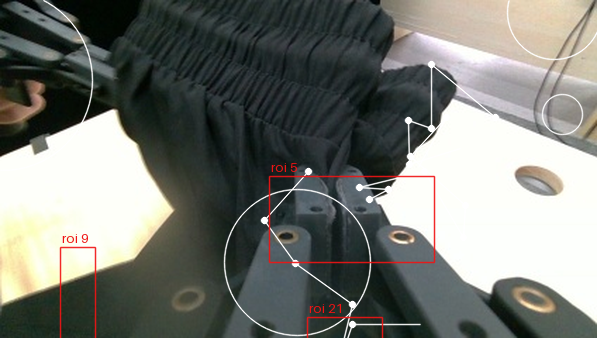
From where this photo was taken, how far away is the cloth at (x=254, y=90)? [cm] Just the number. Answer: 12.7
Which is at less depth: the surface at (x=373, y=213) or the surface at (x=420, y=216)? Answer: surface at (x=373, y=213)
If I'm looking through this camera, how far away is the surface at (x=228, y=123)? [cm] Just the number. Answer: 13.1
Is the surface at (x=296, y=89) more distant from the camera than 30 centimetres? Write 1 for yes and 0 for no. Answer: 0
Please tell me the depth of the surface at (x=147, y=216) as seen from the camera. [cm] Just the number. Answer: 36.8
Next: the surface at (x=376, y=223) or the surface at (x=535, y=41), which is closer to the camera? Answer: surface at (x=376, y=223)
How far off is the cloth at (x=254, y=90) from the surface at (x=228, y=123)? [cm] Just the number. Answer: 1.8
